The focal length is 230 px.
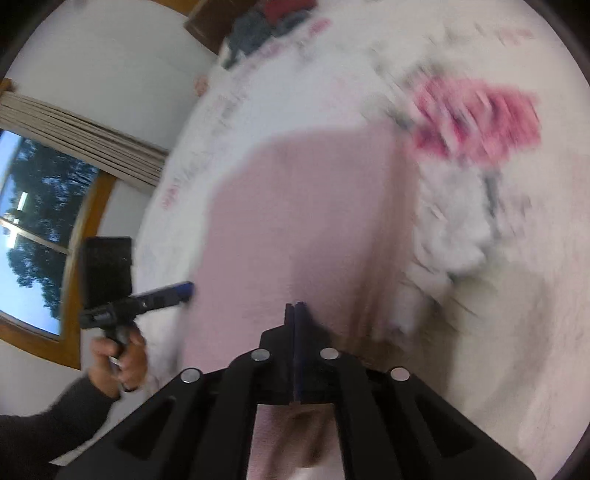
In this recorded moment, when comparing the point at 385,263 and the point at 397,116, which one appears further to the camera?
the point at 397,116

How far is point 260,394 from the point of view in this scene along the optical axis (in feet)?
0.216

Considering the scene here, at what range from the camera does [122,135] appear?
1.032 meters

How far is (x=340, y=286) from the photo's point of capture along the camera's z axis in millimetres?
138

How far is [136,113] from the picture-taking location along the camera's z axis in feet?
3.717

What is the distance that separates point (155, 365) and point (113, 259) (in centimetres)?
35.3

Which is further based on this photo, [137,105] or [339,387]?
[137,105]

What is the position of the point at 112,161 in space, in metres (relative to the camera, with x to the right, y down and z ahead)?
(-1.194, -0.576, 1.022)

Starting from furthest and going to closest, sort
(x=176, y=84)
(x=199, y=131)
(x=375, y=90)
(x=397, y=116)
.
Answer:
1. (x=176, y=84)
2. (x=199, y=131)
3. (x=375, y=90)
4. (x=397, y=116)

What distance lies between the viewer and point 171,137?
1.395 meters

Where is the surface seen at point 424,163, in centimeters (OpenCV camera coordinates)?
(9.3, -6.2, 13.6)

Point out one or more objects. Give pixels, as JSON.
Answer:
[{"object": "window", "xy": [29, 229]}]

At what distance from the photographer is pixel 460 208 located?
0.111m

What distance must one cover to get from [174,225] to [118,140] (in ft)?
3.778

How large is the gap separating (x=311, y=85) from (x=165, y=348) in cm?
58.5

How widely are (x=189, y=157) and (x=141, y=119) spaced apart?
1.076 meters

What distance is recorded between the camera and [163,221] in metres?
0.672

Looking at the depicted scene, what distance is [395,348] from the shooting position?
0.120 meters
